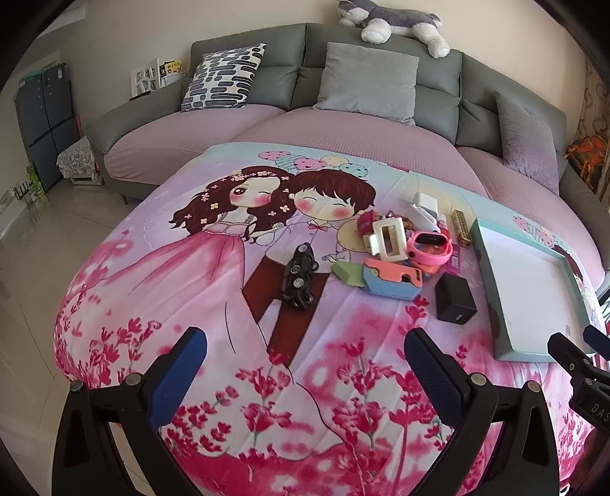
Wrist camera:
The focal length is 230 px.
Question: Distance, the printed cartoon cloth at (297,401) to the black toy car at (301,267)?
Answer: 0.128 m

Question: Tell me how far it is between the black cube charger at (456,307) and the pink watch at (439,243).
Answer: 0.096 m

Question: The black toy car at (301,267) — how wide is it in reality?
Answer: 0.029 m

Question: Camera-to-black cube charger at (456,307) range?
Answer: 0.208 m

